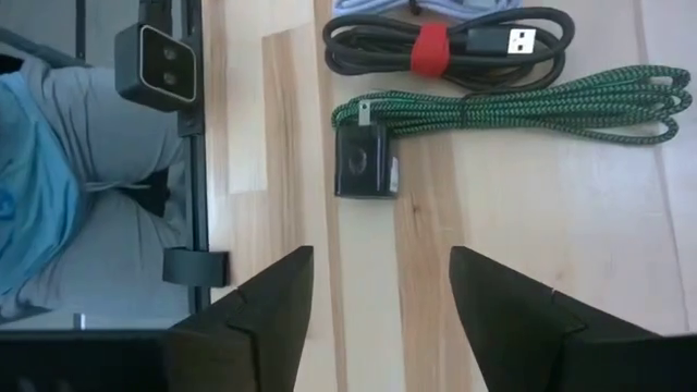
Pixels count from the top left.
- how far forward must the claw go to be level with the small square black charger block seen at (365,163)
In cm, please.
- That'd be 8.7 cm.
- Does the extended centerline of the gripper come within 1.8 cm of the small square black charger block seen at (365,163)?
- yes
